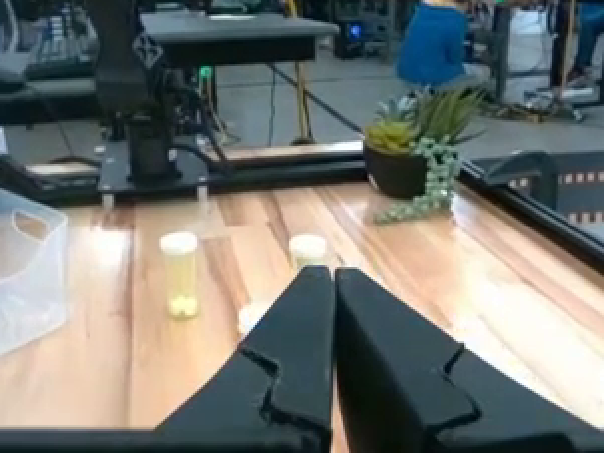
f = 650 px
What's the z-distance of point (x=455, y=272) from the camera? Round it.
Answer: 23 in
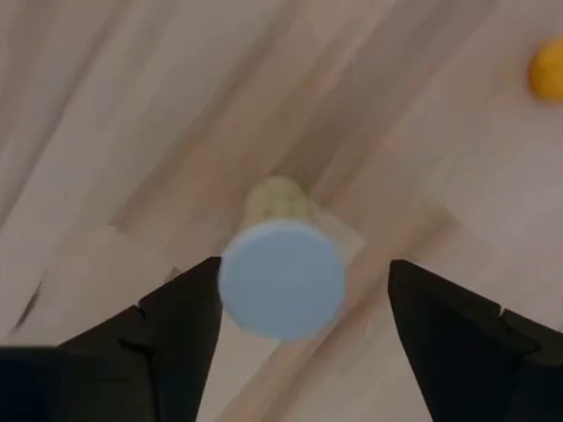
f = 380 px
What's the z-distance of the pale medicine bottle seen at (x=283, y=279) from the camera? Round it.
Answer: 3 in
